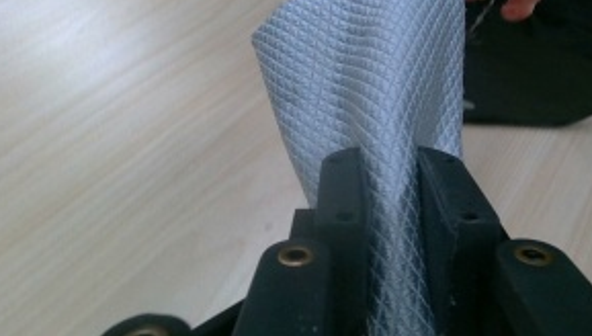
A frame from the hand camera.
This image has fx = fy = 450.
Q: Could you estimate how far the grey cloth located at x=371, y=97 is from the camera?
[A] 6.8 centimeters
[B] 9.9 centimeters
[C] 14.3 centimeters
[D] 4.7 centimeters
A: [B]
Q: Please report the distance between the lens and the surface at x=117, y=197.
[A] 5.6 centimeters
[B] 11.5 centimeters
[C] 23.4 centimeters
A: [C]
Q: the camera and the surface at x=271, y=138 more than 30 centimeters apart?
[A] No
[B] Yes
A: [A]
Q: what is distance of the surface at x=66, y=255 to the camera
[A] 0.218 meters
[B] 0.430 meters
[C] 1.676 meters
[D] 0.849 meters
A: [A]
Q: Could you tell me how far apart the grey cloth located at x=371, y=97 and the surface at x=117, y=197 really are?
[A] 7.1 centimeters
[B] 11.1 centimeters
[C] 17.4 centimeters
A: [C]
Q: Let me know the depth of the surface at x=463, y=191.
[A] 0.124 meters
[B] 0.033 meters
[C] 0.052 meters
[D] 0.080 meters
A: [D]
